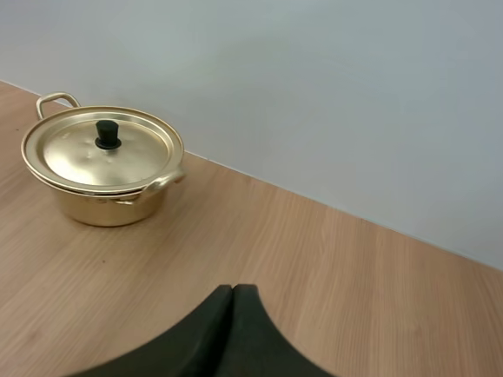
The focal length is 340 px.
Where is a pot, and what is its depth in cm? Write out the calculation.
Position in the image: (102, 168)
Opposite edges: (21, 146), (175, 182)
Size in the image = √((175 − 21)² + (182 − 146)²) = 158 px
Actual size ≈ 17.4 cm
Distance from the camera = focal length × actual size / size in the image = 340 × 17.4 / 158 = 37.4 cm
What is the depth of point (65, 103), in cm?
54.7
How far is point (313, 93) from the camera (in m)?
0.429
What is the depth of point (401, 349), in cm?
37.8
